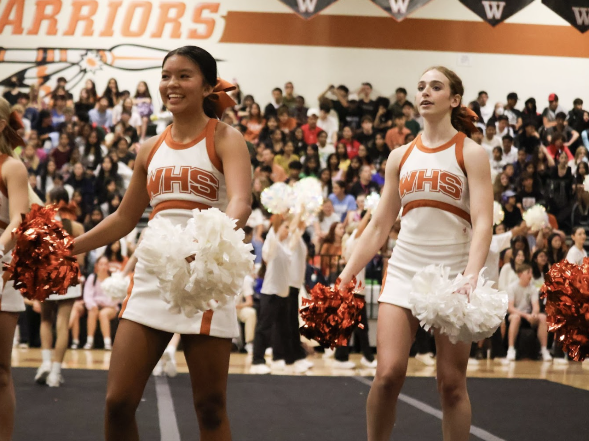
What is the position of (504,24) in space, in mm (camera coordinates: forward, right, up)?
(17221, 4302, 4019)

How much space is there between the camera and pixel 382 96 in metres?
16.6

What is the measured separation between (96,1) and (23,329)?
853 centimetres

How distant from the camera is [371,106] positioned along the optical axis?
15.6 m

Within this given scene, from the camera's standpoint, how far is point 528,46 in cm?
1718

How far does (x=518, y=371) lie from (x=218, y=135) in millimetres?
7010

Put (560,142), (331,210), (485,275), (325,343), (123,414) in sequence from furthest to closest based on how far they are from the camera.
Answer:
(560,142) → (331,210) → (485,275) → (325,343) → (123,414)

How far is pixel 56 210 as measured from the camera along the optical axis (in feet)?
9.42

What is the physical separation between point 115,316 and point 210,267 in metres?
8.07

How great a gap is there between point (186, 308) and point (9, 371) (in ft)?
5.14

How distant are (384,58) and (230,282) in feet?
49.5

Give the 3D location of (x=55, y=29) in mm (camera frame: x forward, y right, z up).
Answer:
(16275, -4668, 3743)

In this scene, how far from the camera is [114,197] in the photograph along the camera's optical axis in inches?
446

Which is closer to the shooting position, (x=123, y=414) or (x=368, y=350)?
(x=123, y=414)

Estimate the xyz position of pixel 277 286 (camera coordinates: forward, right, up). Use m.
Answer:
(8.24, -0.17, -0.65)

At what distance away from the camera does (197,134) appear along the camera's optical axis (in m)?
2.79

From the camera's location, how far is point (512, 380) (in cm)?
788

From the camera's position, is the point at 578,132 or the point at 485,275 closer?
the point at 485,275

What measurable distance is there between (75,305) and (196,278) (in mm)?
7994

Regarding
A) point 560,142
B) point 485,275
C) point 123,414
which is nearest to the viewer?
point 123,414

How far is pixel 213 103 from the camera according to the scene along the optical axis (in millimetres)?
2892

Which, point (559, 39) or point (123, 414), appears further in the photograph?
point (559, 39)

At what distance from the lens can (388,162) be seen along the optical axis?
343 cm
